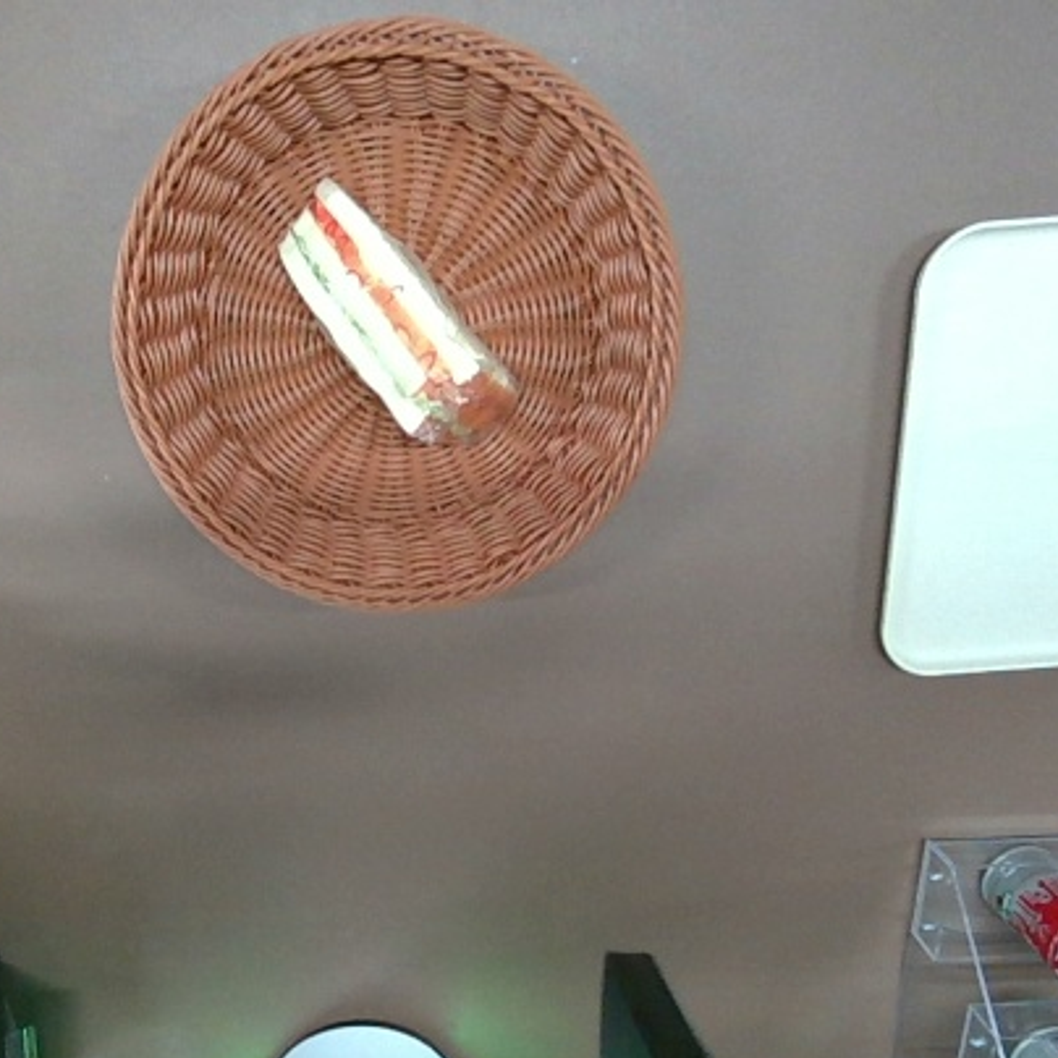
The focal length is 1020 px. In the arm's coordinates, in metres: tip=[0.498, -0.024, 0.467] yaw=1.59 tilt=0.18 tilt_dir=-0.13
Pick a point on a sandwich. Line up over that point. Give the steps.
Sandwich: pixel (394, 312)
Where the gripper would land: (380, 471)
Gap right in the picture ~ 0.009 m
Gap up in the picture ~ 0.091 m
Picture right, in the arm's axes = (cos(yaw), sin(yaw)) = (cos(1.59), sin(1.59)) = (-0.019, 1.000)
Picture up, in the arm's axes = (-sin(yaw), cos(yaw)) = (-1.000, -0.019)
Move = gap right * picture right + gap up * picture up = 0.009 * (-0.019, 1.000) + 0.091 * (-1.000, -0.019) = (-0.091, 0.007) m
Target = tip + move = (0.498, -0.024) + (-0.091, 0.007) = (0.407, -0.017) m
Length of the move = sqrt((-0.091)**2 + 0.007**2) = 0.091 m
Already lined up (within 0.02 m)? 0.091 >= 0.02, so no
